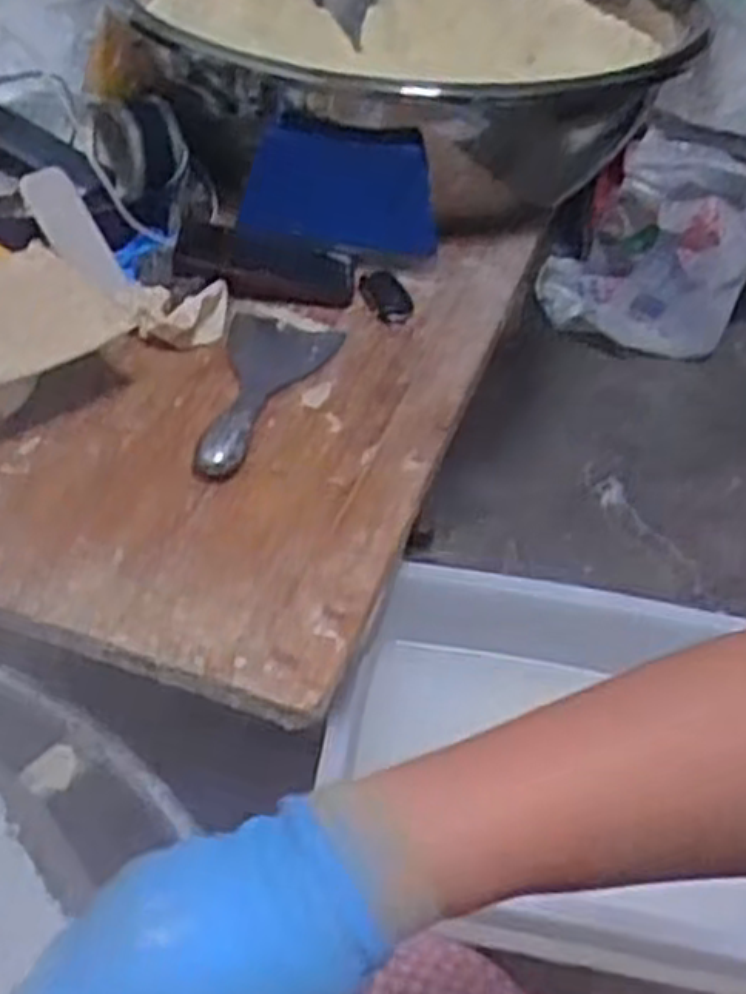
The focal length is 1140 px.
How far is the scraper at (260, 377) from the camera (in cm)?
90.4
